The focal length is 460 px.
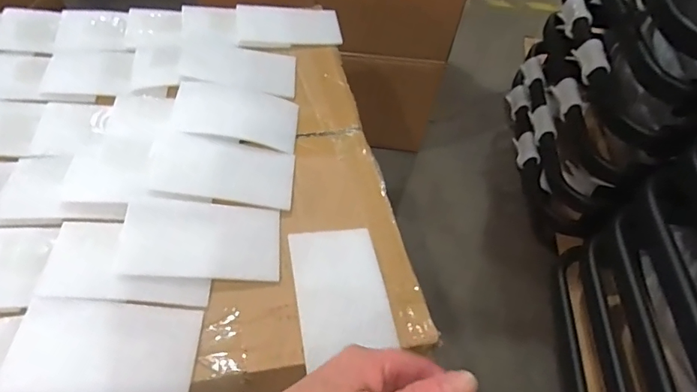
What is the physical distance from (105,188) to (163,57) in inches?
8.40

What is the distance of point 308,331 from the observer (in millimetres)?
384

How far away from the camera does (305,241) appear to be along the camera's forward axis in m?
0.449

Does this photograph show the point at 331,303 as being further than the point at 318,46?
No

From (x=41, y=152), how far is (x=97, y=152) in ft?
0.191

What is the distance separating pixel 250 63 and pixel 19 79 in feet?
0.908

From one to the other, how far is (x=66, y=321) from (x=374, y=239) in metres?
0.283

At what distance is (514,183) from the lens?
130.3 cm

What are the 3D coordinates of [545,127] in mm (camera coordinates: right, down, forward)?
(429, -151, 1073)

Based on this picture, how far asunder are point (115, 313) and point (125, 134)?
204 mm

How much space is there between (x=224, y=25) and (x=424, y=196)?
740 mm

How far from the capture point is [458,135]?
4.681 feet

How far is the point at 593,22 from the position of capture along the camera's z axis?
1037mm

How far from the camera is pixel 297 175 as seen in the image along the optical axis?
50.3cm

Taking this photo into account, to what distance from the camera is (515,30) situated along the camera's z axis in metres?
1.988

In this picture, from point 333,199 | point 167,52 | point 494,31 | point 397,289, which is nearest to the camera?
point 397,289

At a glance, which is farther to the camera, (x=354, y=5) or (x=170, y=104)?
(x=354, y=5)

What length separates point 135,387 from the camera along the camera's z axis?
1.128 ft

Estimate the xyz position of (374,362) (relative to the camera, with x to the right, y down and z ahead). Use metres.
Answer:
(0.014, 0.090, 0.251)

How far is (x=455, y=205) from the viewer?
1210mm

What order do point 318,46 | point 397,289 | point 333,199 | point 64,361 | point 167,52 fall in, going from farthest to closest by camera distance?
point 318,46 → point 167,52 → point 333,199 → point 397,289 → point 64,361

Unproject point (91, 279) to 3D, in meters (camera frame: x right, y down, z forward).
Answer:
(-0.222, 0.072, 0.379)

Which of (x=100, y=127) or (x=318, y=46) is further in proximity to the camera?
(x=318, y=46)
